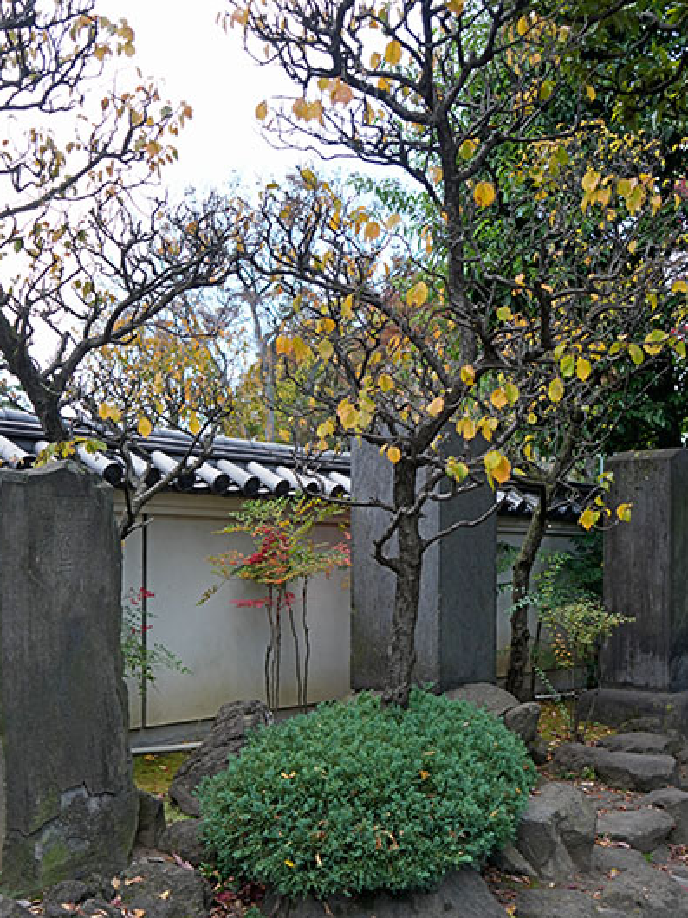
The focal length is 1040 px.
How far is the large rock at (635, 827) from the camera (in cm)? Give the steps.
Edges: (599, 814), (670, 839)
Real size ≈ 37.8 cm
Size in pixels = √((670 − 599)² + (839 − 814)²) = 75 px
Distance = focal length × real size ÷ size in pixels = 1040 × 37.8 ÷ 75 = 524.2 cm
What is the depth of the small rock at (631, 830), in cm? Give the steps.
Edges: (598, 814), (670, 838)
Real size ≈ 38.0 cm
Size in pixels = √((670 − 598)² + (838 − 814)²) = 76 px
Distance = focal length × real size ÷ size in pixels = 1040 × 38.0 ÷ 76 = 520.0 cm
